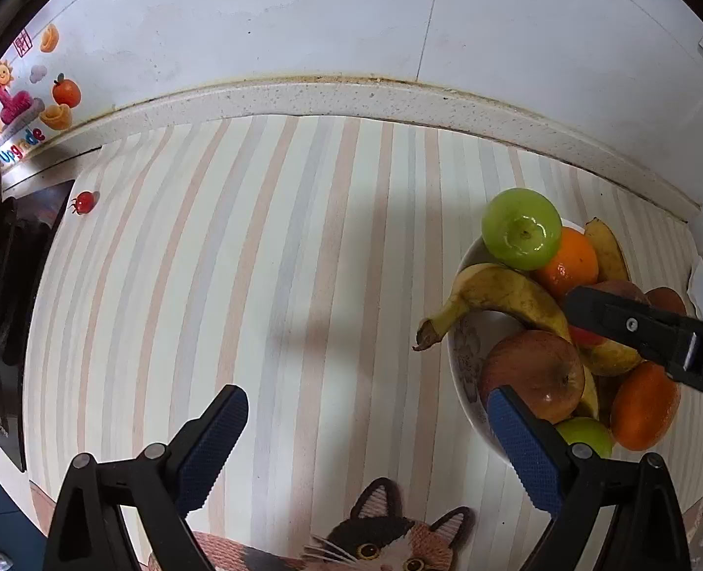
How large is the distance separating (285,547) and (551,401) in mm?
202

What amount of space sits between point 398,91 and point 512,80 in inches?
4.52

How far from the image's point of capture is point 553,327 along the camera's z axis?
168 mm

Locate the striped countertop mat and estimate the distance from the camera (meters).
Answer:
[265,260], 0.222 meters

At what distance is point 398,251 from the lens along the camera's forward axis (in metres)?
0.225

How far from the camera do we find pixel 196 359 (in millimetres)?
197

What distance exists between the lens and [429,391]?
0.625ft

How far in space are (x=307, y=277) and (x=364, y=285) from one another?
4.1 centimetres

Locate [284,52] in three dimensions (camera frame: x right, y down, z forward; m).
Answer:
(-0.066, -0.219, 0.215)

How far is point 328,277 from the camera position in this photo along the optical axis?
0.218 m

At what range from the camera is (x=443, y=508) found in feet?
0.528

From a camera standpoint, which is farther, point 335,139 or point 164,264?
point 335,139

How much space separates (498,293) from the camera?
0.540ft

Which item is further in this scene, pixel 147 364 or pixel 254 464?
pixel 147 364

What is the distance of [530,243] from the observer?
149 mm

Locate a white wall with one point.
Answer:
[314, 26]

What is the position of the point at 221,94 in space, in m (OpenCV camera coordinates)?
(-0.137, -0.200, 0.247)

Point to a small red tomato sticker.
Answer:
[85, 201]

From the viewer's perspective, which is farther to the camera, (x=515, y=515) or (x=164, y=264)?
(x=164, y=264)

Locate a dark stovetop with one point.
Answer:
(1,285)

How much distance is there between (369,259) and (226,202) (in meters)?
0.136
